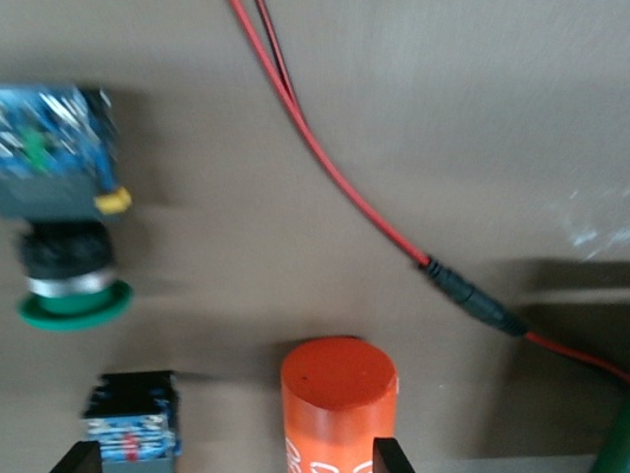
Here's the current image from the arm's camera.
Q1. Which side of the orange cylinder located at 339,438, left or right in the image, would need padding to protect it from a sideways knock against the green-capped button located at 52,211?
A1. left

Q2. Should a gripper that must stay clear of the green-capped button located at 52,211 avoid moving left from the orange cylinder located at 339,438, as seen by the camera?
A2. yes

